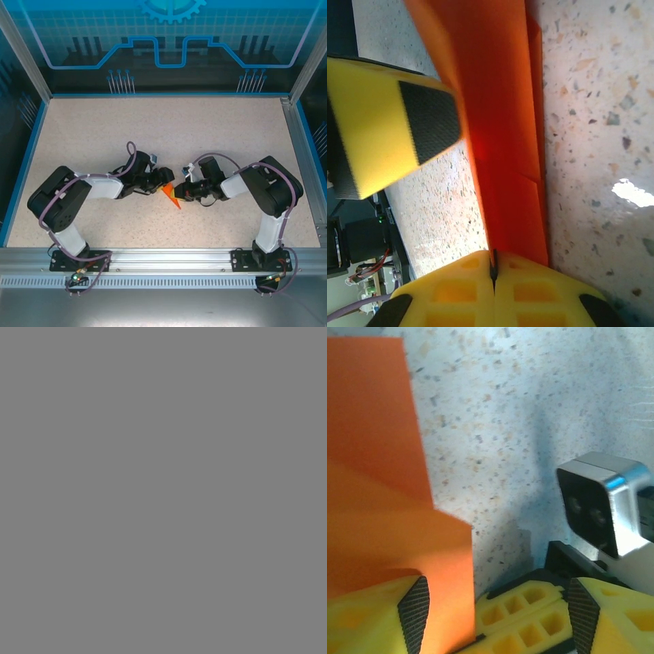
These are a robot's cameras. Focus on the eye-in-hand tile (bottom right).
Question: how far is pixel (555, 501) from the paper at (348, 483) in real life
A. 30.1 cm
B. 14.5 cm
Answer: B.

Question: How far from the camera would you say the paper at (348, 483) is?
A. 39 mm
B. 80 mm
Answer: B.

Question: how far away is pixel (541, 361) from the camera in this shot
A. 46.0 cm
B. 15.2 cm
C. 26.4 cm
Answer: B.

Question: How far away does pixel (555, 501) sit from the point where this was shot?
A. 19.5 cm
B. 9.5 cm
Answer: A.

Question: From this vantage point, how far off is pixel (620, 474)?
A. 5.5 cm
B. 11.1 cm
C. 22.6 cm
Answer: B.

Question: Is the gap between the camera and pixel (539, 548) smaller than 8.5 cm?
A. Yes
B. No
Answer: B.

